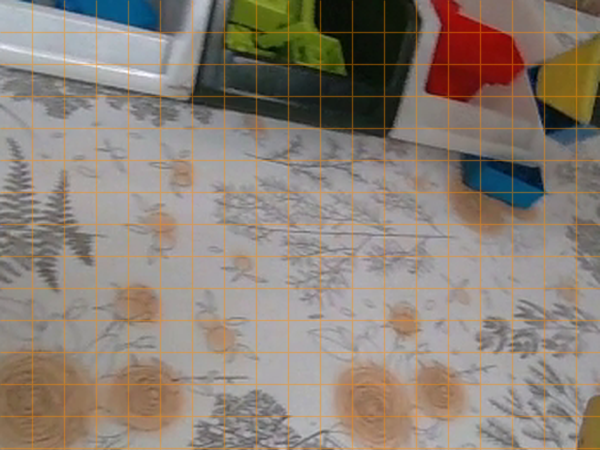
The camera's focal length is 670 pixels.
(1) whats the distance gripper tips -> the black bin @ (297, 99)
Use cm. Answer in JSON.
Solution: {"answer_cm": 27.5}
